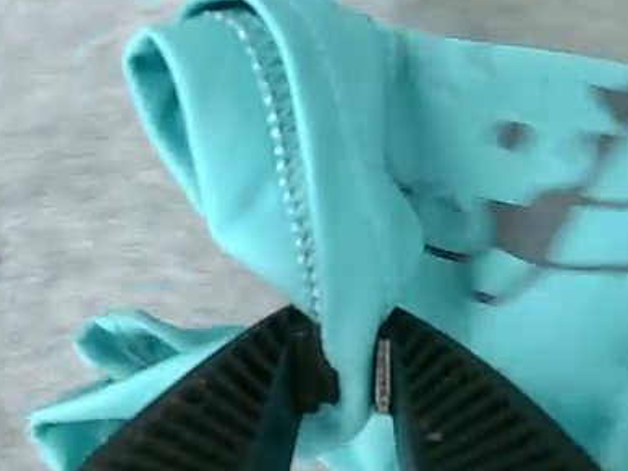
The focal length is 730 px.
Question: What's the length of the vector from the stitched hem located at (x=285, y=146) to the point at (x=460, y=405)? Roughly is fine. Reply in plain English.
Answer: As the crow flies, the stitched hem located at (x=285, y=146) to the point at (x=460, y=405) is 5 cm.

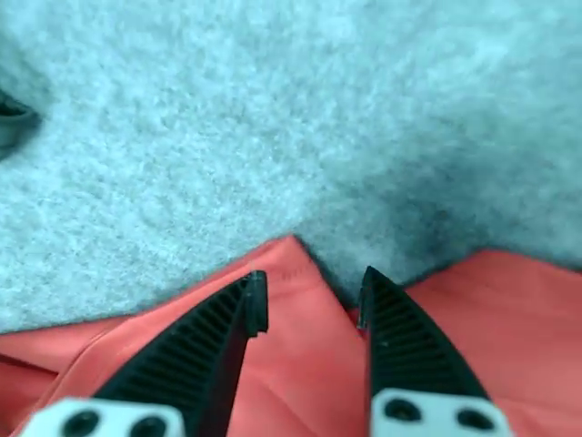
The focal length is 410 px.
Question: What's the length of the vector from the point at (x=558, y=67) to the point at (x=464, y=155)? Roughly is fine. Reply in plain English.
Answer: As the crow flies, the point at (x=558, y=67) to the point at (x=464, y=155) is 3 cm.

